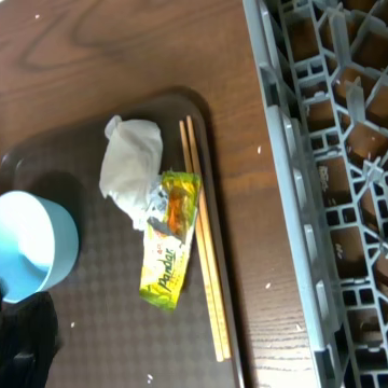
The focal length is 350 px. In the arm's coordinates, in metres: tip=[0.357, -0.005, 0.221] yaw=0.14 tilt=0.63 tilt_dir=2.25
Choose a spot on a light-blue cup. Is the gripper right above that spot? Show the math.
Light-blue cup: pixel (22, 247)
Going straight down, the gripper lands at: (314, 267)
Error right in the picture ≈ -0.367 m
Error up in the picture ≈ -0.003 m
Picture right, in the arm's axes = (cos(yaw), sin(yaw)) = (cos(0.14), sin(0.14)) = (0.990, 0.140)
Picture up, in the arm's axes = (-sin(yaw), cos(yaw)) = (-0.140, 0.990)
Move = error right · picture right + error up · picture up = -0.367 · (0.990, 0.140) + (-0.003) · (-0.140, 0.990) = (-0.363, -0.054) m
New position = tip + move = (0.357, -0.005) + (-0.363, -0.054) = (-0.006, -0.059) m
Length of the move = √((-0.363)² + (-0.054)²) = 0.367 m
Lined up (within 0.02 m)? 0.367 ≥ 0.02, so no
